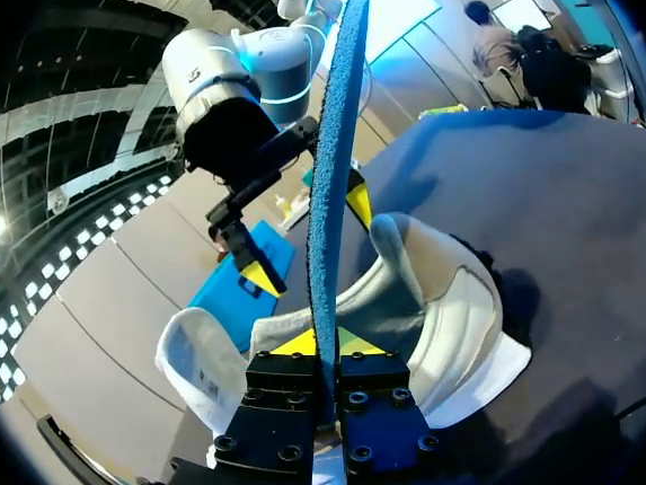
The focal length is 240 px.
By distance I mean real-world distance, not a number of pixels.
How distant is the spot at column 160, row 212 from the spot at column 188, row 419? Round it.

About 8 feet

Answer this for the image: the spot at column 425, row 55 closer to the camera than the spot at column 204, row 211? Return a boolean.

True

Report the point-to-point distance between the spot at column 425, row 55 and the spot at column 467, row 184. Round it.

About 6 feet

How far is the spot at column 194, row 421 from where the picture was taken? Round it.

About 1 foot

